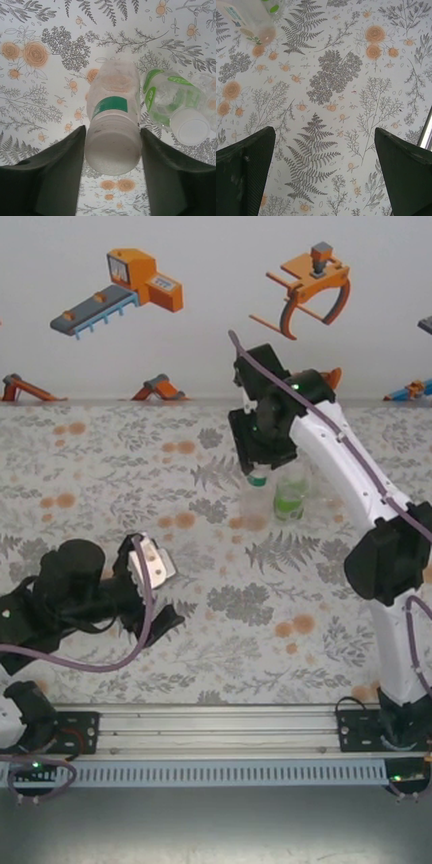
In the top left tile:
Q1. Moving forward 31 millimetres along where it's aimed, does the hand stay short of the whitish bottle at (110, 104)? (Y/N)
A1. N

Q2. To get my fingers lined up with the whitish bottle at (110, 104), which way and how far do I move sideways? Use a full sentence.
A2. Taken left-right from the claw, the whitish bottle at (110, 104) is located 2 millimetres left.

